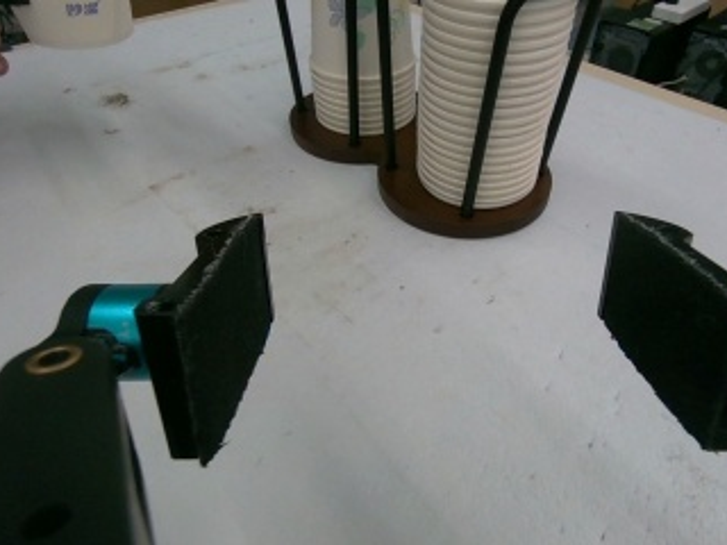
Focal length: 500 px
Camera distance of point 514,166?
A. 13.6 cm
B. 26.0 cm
B
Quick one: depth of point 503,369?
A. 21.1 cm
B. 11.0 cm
A
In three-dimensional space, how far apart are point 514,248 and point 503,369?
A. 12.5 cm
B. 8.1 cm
B
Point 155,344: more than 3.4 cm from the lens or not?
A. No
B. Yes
B
